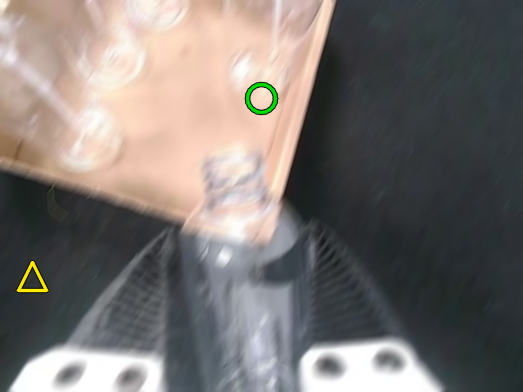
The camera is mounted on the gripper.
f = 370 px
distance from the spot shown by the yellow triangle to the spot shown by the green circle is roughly 0.169 metres
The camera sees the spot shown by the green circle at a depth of 0.236 metres.
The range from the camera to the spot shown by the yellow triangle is 0.208 metres.
